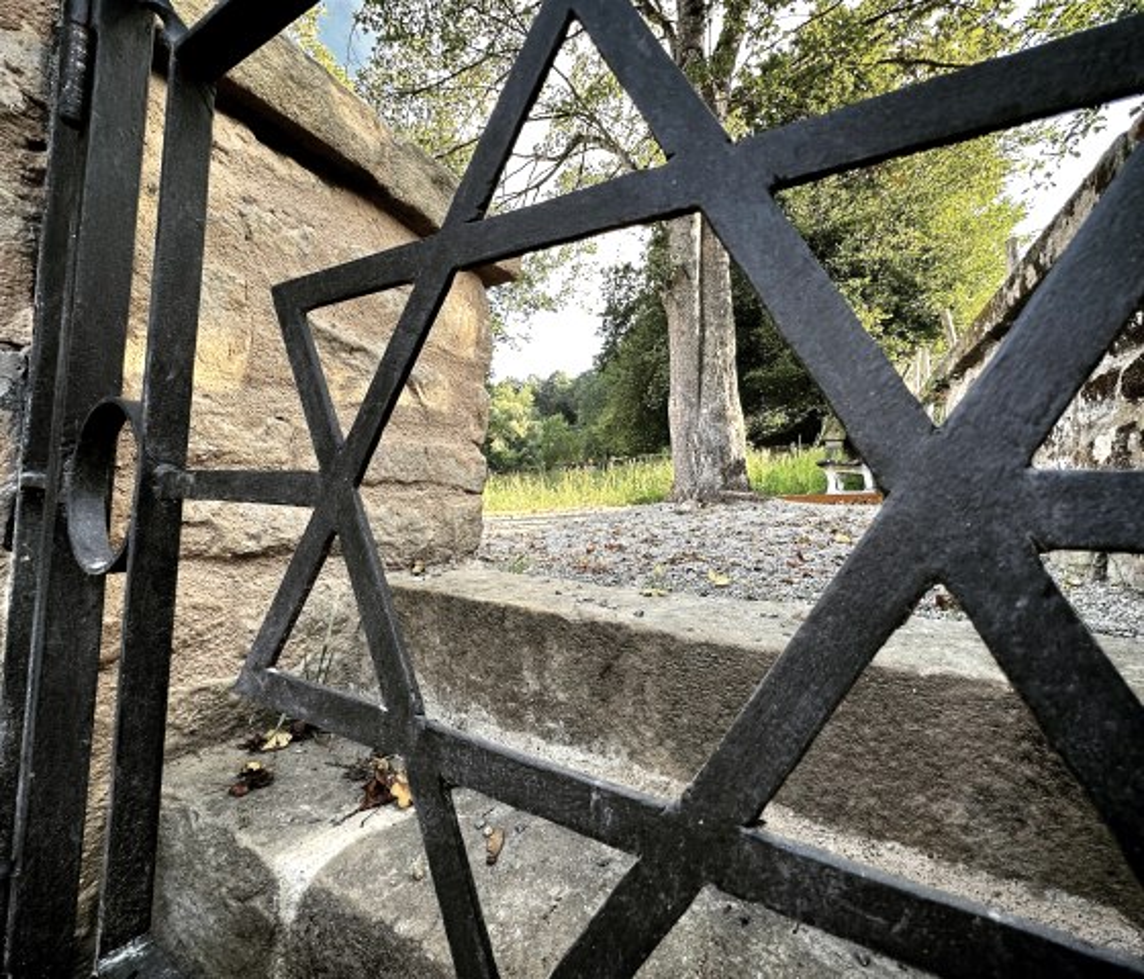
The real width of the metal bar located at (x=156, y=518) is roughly 2.5 cm.
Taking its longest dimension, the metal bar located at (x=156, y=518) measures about 51.0 cm.
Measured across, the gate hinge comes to 2.0 cm.
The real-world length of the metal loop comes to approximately 10.6 cm.
